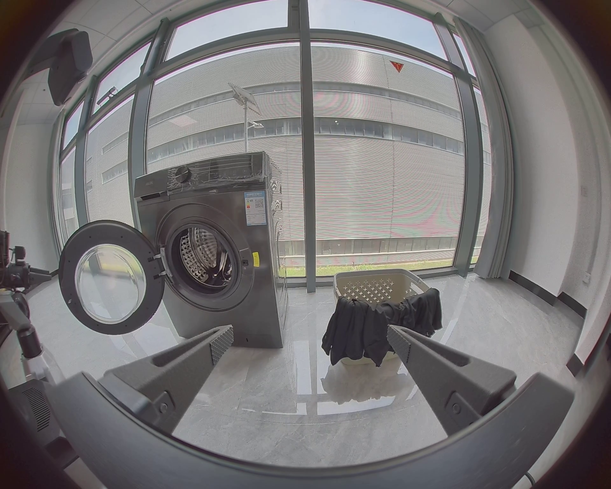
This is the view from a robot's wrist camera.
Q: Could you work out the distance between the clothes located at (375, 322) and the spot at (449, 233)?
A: 1390 millimetres
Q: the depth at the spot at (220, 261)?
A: 644 millimetres
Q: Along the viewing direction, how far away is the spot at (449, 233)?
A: 1245 millimetres
